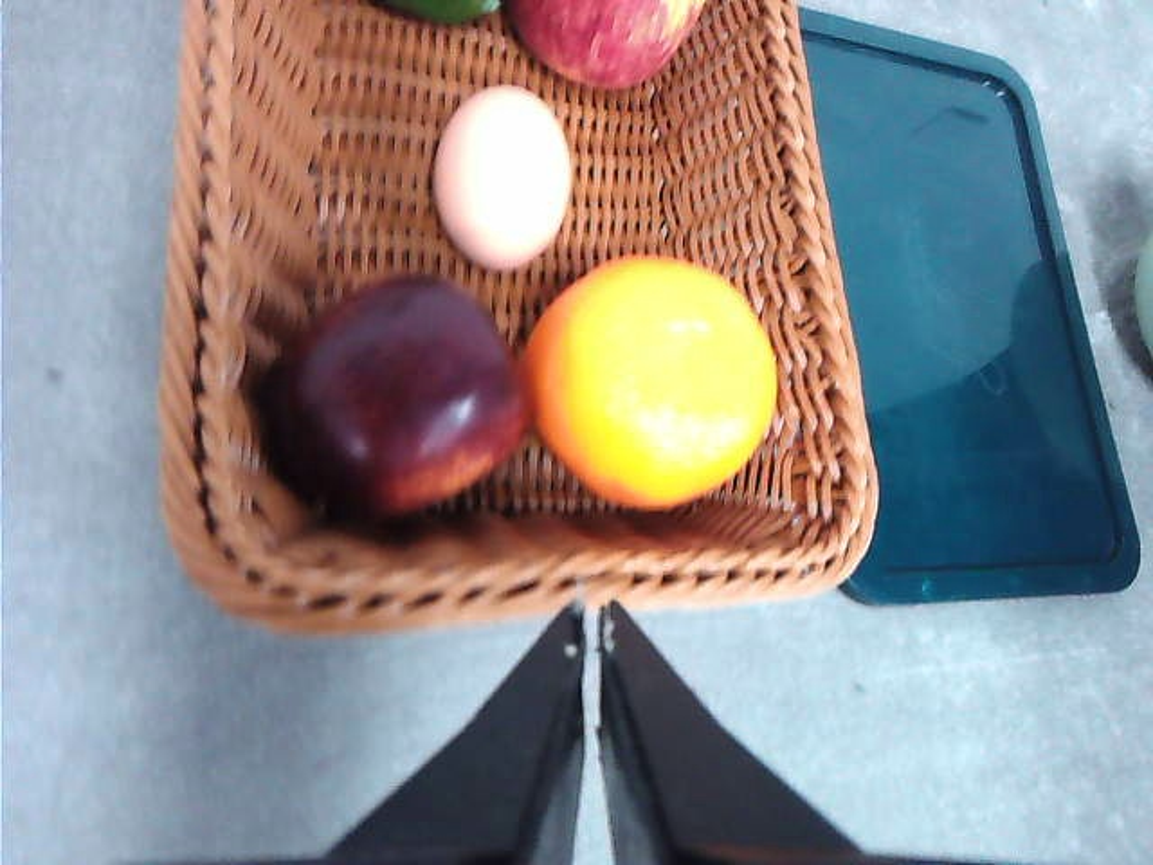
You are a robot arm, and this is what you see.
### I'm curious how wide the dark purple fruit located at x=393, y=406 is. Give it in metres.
0.068 metres

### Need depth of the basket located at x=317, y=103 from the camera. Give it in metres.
0.279 metres

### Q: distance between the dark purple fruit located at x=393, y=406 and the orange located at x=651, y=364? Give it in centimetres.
7.2 centimetres

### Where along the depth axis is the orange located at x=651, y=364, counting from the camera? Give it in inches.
9.1 inches

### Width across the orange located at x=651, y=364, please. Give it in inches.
2.9 inches

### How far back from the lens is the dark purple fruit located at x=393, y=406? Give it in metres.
0.201 metres

